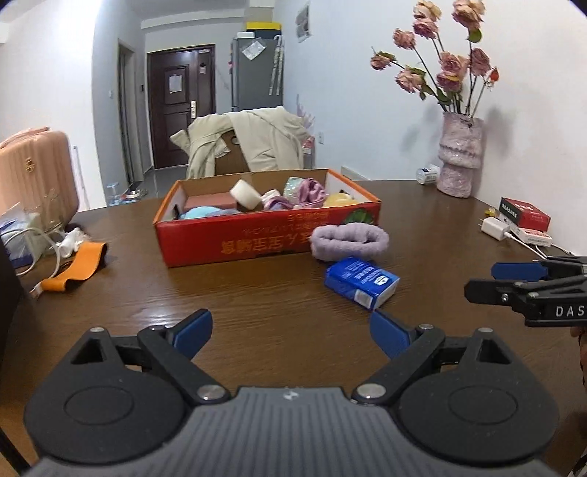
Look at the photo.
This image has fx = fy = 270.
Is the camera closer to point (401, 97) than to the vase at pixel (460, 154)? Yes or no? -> No.
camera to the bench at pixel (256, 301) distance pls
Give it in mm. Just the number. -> 302
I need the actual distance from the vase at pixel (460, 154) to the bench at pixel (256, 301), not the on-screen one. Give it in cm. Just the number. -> 64.9
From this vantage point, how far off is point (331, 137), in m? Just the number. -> 1.681
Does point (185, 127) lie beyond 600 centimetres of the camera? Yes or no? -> No.
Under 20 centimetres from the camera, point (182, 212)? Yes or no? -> No.
